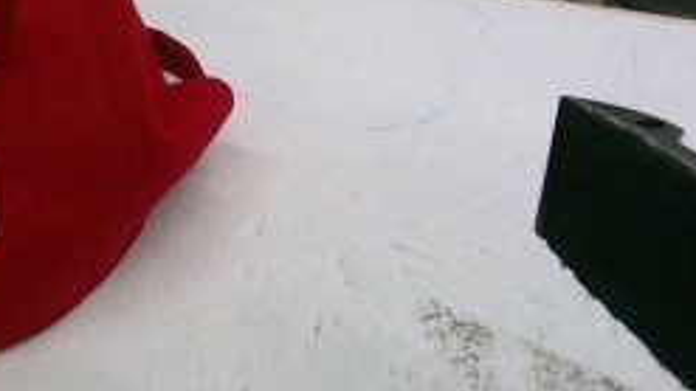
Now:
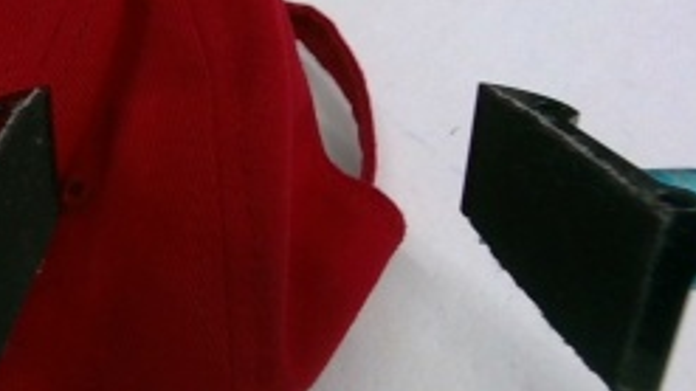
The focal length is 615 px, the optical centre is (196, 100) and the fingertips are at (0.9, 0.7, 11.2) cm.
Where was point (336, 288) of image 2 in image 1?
[195, 122]
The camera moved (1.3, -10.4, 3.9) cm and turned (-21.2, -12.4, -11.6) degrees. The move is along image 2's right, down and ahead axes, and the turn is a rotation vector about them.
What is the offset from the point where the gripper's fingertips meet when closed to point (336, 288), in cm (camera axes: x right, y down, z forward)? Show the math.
In image 1: (195, 122)
Lens distortion: small
Without the rotation = (195, 122) rotated by (21.2, 12.4, 11.6) degrees = (354, -101)
Shift in y = -101 − 288 = -389 px
Pixels from centre = -101 − 100 = -201 px
Depth = (focal length × move down − pixels from centre × move ahead) / shift = (615 × (-10.4) − (-201) × 3.9) / (-389) = (-6396 − (-783.9)) / (-389) = -5612.1 / (-389) = 14.4 cm
Right of the camera = (x − centre x) × depth / focal length = (336 − 196) × 14.4 / 615 = 3.3 cm
Down from the camera = (y − centre y) × depth / focal length = (288 − 100) × 14.4 / 615 = 4.4 cm
Offset = (right, down, depth) − fingertips = (3.3, 4.4, 14.4) − (0.9, 0.7, 11.2) = (2.4, 3.7, 3.2) cm
If I closed now, would that point be between the fingertips? no
